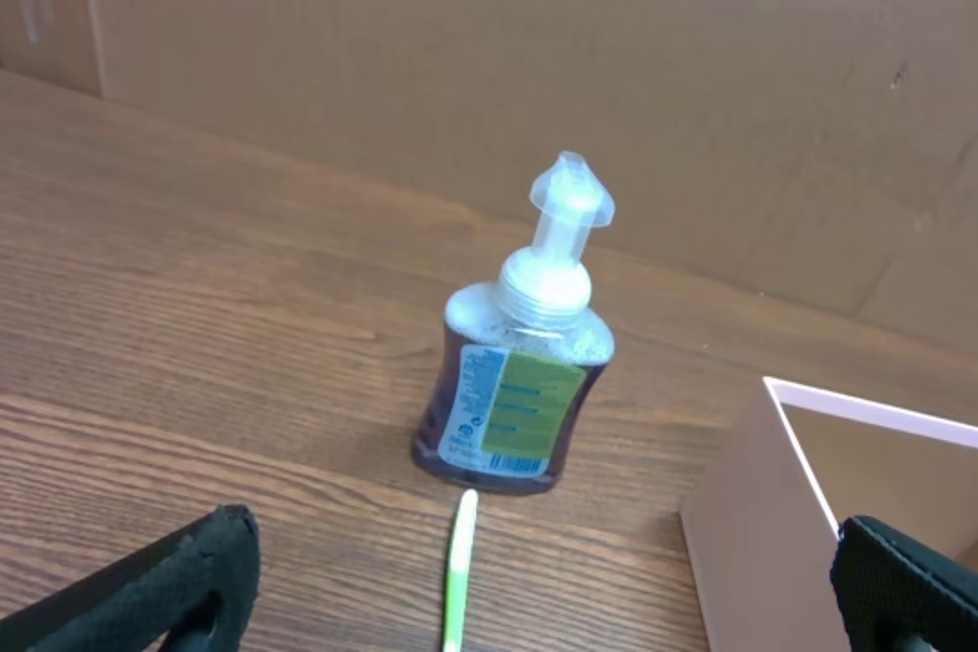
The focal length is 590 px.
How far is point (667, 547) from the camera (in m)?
0.314
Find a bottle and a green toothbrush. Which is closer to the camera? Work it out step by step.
Bottle: pixel (526, 335), depth ≈ 25.6 cm
Green toothbrush: pixel (466, 515), depth ≈ 28.3 cm
Comparison: 25.6 < 28.3
Answer: bottle
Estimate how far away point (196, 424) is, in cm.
29.1
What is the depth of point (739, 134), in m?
0.551
